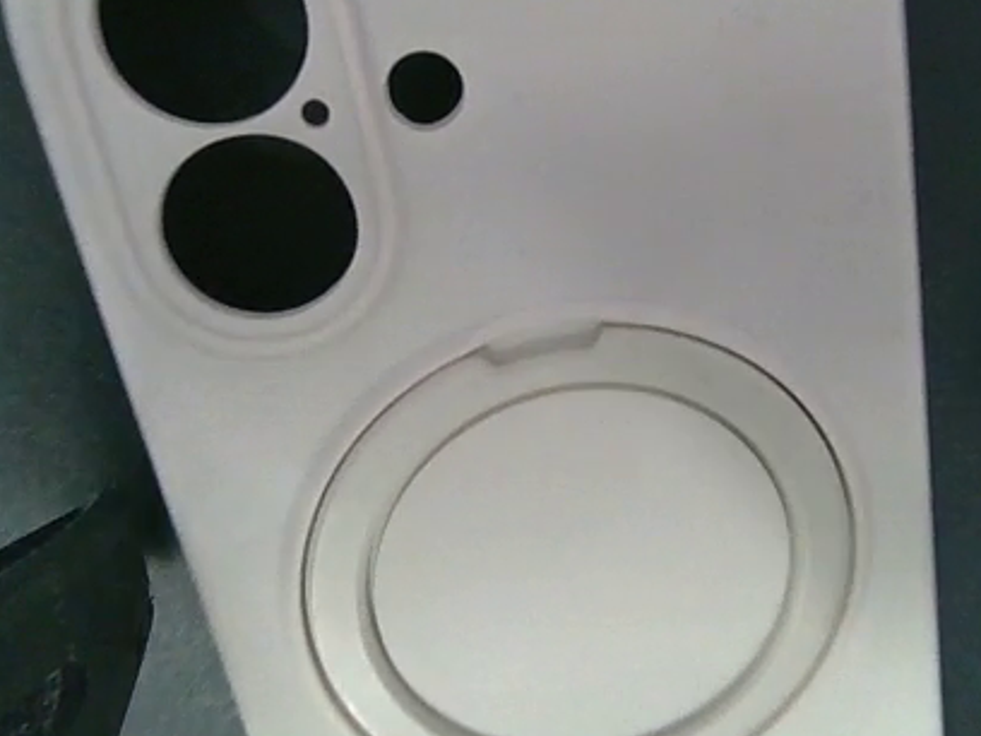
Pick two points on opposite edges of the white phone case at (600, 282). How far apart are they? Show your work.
True span ≈ 7.5 cm
Opposite edges: (105, 313), (913, 263)
Apparent span = √((913 − 105)² + (313 − 263)²) = 810 px
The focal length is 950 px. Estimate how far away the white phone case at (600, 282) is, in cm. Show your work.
Distance = focal length × true span ÷ apparent span = 950 × 7.5 ÷ 810 = 8.8 cm
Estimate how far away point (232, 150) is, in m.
0.080
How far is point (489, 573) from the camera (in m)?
0.094
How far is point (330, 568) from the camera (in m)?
0.090
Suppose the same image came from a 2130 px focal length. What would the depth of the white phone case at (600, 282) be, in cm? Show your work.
Distance = focal length × true span ÷ apparent span = 2130 × 7.5 ÷ 810 = 19.7 cm
